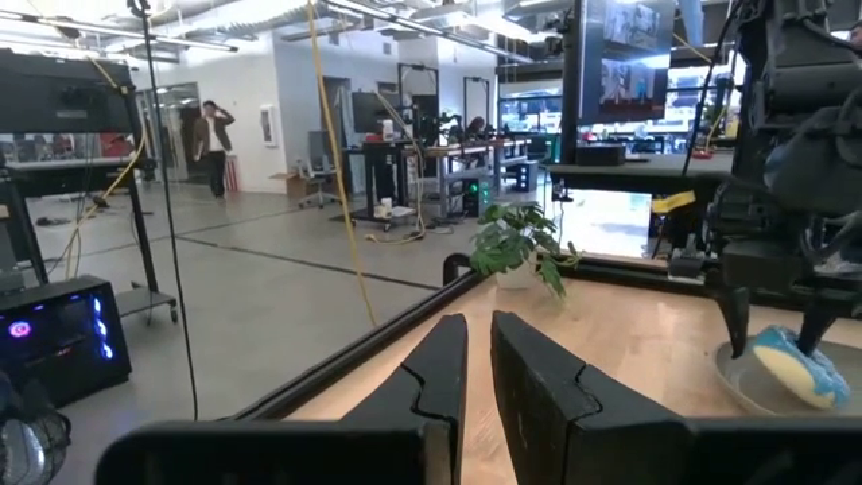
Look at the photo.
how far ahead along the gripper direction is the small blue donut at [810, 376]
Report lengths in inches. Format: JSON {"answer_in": 8.7}
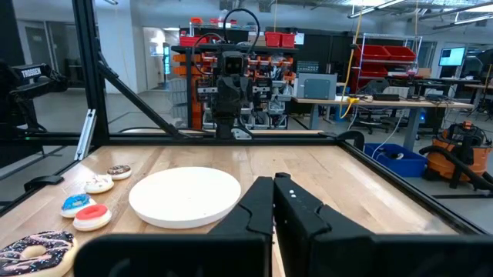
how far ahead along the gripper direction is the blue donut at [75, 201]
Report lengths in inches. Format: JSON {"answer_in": 9.8}
